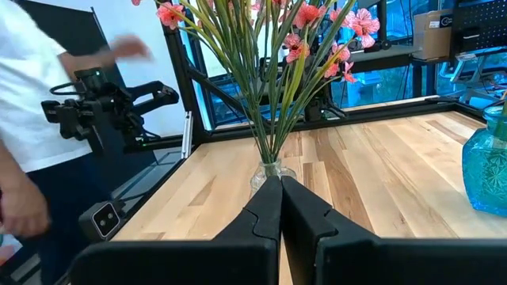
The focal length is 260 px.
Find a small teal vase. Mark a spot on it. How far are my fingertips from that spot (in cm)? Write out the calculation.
Where the fingertips would meet: at (283, 186), depth ≈ 10.9 cm
Small teal vase: at (485, 149), depth ≈ 29.6 cm
Forward = object depth − fingertip depth = 29.6 − 10.9 = 18.7 cm
Right of the fingertips ≈ 25.3 cm
Down from the fingertips ≈ -1.1 cm
Straight-line distance = √(forward² + right² + down²) = √(18.7² + 25.3² + (-1.1)²) = 31.5 cm
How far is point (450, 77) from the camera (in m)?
2.996
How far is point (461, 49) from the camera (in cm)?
194.8
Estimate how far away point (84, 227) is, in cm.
39.5
